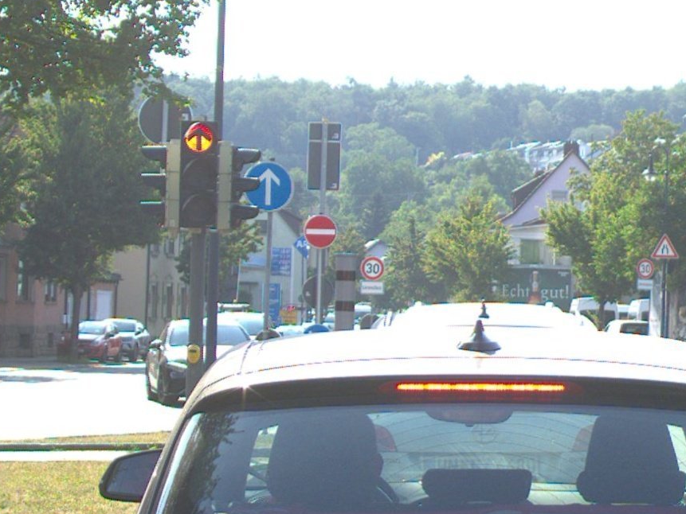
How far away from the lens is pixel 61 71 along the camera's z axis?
17.2m

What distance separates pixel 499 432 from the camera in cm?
515

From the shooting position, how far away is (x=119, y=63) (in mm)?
17112

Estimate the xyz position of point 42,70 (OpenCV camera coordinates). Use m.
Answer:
(-1.85, -1.14, 16.98)

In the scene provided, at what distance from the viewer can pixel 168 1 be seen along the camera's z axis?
16.8m

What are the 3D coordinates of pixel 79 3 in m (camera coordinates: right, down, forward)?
(-1.56, -1.49, 16.36)

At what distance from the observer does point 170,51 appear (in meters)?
16.9

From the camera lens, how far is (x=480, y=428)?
5.12 meters

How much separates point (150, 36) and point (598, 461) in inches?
469

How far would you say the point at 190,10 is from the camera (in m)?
17.2

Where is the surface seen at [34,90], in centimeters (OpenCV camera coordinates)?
(-203, -109, 1815)

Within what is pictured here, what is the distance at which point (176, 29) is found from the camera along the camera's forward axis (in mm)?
17548

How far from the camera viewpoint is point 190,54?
17.0m
